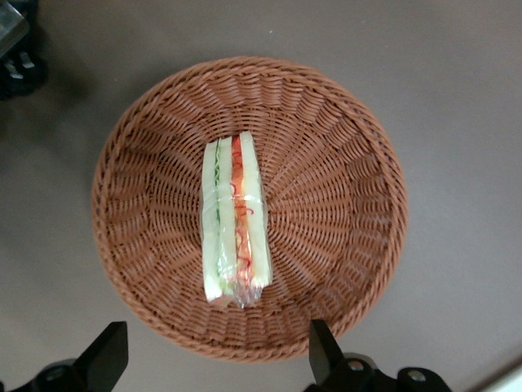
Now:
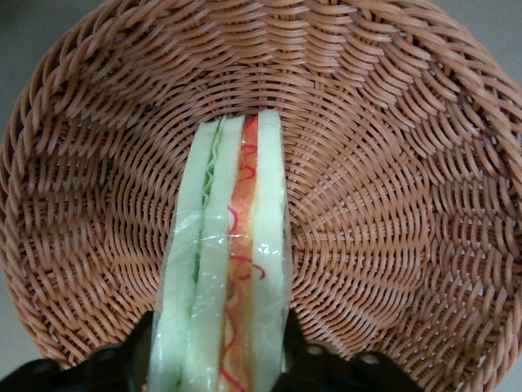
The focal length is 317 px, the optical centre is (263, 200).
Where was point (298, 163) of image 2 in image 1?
[265, 160]
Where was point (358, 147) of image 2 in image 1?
[299, 147]
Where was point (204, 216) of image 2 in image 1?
[217, 189]
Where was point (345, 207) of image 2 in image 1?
[296, 182]
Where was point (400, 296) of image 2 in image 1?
[340, 236]
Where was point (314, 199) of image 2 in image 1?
[278, 180]
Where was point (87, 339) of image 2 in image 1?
[147, 287]
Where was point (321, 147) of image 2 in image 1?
[278, 149]
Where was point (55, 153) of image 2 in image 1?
[124, 170]
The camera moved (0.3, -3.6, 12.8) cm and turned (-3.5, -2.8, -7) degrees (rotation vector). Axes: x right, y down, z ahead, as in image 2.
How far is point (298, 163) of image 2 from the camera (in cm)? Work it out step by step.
Same point in image 1: (265, 160)
Lens distortion: small
Without the rotation = (265, 160) rotated by (3.5, 2.8, 7) degrees = (287, 142)
Disparity in y = 142 - 163 = -21 px
Pixels from centre = 142 - 200 = -58 px
Depth = (focal length * move down - pixels from centre * move ahead) / disparity = (317 * (-3.6) - (-58) * 12.8) / (-21) = (-1141.2 - (-742.4)) / (-21) = -398.8 / (-21) = 19.0 cm
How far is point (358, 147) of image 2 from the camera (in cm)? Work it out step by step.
Same point in image 1: (299, 147)
Lens distortion: small
Without the rotation = (299, 147) rotated by (3.5, 2.8, 7) degrees = (323, 132)
Disparity in x = 323 - 358 = -35 px
Pixels from centre = 323 - 263 = 60 px
Depth = (focal length * move right - pixels from centre * move ahead) / disparity = (317 * 0.3 - 60 * 12.8) / (-35) = (95.1 - 768) / (-35) = -672.9 / (-35) = 19.2 cm
